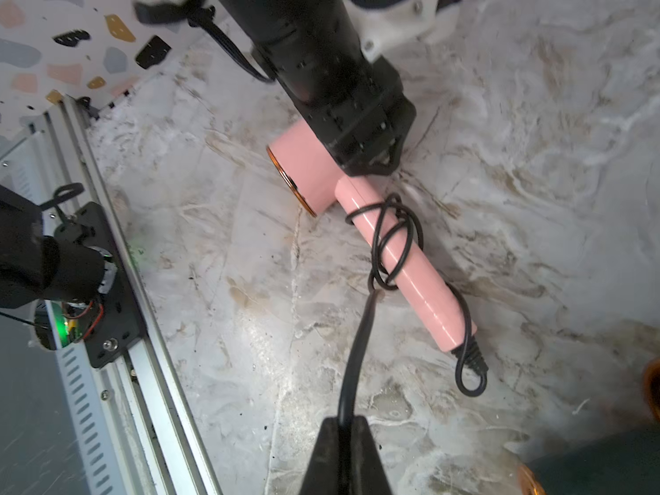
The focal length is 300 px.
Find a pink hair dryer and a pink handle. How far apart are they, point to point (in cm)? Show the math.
Pink hair dryer: at (320, 184), depth: about 25.9 cm
Pink handle: at (429, 295), depth: about 24.6 cm
Difference across the image: about 12.7 cm
Depth difference = 25.9 - 24.6 = 1.3 cm
Distance = sqrt(difference across the image^2 + depth difference^2) = sqrt(12.7^2 + 1.3^2) = 12.8 cm
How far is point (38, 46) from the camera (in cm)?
41.9
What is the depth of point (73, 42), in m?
0.437
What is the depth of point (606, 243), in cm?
26.5
